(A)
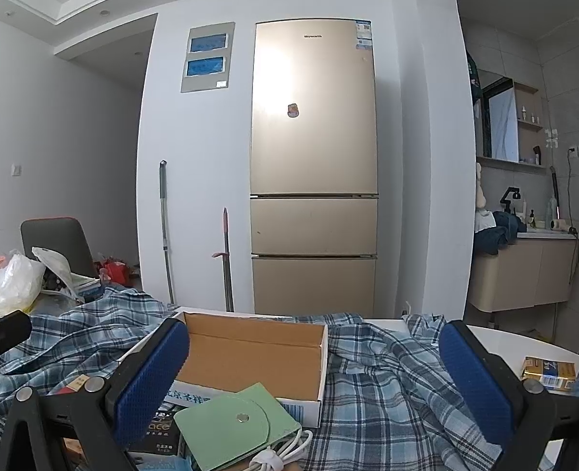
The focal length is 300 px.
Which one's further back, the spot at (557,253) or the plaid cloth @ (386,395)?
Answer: Looks like the spot at (557,253).
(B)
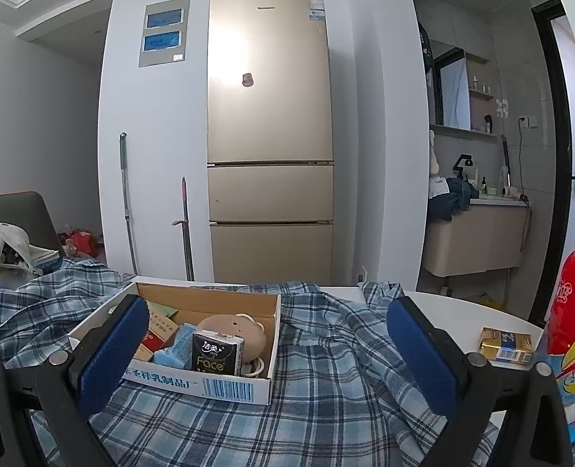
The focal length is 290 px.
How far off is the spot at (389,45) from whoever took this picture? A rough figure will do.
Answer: 1.1 metres, roughly.
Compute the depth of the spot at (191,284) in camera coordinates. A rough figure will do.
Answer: 0.5 metres, roughly.
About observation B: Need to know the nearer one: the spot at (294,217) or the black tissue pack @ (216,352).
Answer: Going with the black tissue pack @ (216,352).
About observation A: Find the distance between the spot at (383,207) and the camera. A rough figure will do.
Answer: About 1.7 metres.
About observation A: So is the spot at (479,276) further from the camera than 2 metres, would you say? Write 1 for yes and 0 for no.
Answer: 0
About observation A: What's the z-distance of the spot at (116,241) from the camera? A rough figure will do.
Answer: The depth is 3.2 metres.
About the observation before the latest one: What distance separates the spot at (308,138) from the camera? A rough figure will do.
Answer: 1.1 metres, roughly.
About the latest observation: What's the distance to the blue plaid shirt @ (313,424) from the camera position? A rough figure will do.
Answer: 0.2 metres or so.
